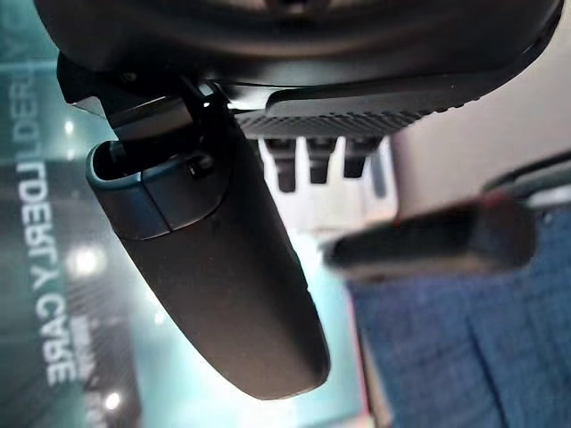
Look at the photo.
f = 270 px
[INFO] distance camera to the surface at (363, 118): 7 centimetres
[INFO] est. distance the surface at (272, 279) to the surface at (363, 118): 5 centimetres
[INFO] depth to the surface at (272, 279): 7 centimetres
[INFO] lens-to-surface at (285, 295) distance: 8 centimetres
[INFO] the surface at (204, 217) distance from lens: 6 centimetres
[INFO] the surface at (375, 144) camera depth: 12 centimetres
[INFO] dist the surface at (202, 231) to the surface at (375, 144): 9 centimetres
